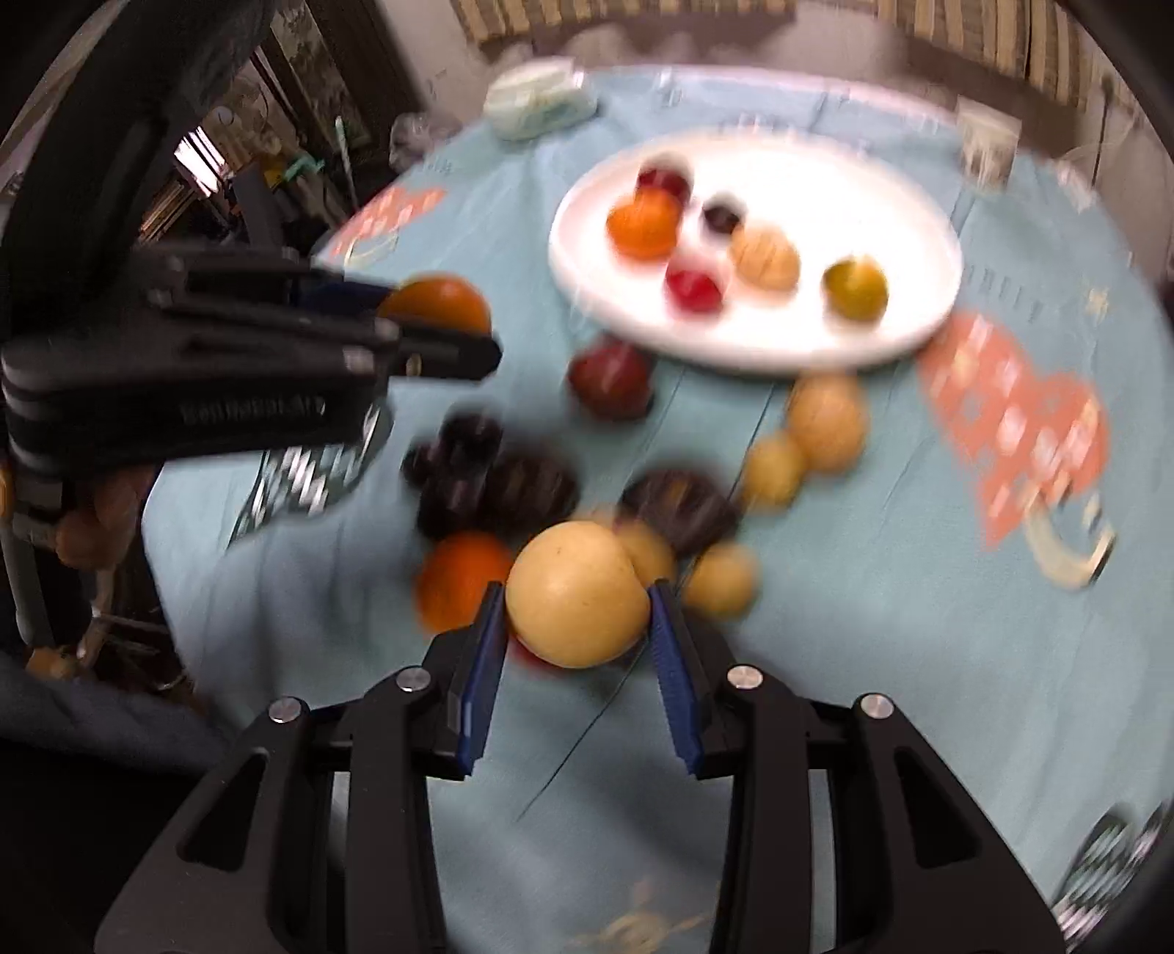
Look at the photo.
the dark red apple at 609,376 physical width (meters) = 0.038
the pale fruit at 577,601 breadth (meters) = 0.033
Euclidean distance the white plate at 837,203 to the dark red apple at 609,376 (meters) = 0.232
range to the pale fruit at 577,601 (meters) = 0.103
